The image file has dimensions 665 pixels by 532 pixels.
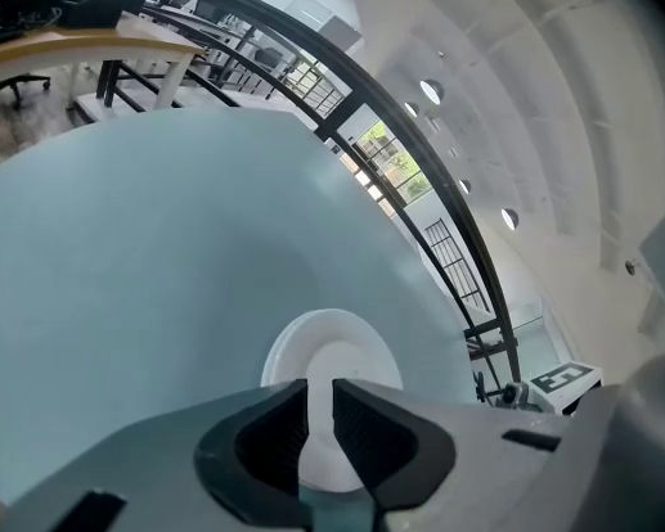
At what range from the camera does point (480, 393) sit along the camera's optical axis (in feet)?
3.445

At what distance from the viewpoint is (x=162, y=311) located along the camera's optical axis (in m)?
0.098

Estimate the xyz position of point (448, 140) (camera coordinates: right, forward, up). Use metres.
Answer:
(3.608, 5.178, 3.951)

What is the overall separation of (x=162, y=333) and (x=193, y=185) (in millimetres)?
144

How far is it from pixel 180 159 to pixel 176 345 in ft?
0.616

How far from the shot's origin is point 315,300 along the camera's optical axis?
0.701ft

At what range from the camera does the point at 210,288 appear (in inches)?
5.18

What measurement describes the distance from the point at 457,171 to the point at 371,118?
338.3 cm

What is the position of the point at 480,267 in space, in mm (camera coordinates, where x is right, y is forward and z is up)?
(731, 852, 4)

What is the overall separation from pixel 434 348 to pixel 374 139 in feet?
25.264

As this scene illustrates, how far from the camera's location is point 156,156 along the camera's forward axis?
14.0 cm

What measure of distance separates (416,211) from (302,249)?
8649mm

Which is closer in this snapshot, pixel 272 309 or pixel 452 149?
pixel 272 309

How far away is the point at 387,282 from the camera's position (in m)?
0.398

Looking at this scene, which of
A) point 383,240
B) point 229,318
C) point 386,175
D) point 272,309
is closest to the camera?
point 229,318

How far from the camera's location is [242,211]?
19.6cm

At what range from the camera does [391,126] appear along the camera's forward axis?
24.29 inches

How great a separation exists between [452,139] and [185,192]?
24.001 ft

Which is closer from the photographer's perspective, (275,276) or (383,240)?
(275,276)

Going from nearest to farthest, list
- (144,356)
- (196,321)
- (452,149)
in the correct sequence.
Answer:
(144,356), (196,321), (452,149)

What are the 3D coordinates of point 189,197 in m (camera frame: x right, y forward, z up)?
(-0.131, 0.153, 0.068)

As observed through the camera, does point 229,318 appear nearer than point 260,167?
Yes

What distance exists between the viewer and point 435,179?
68.3 cm
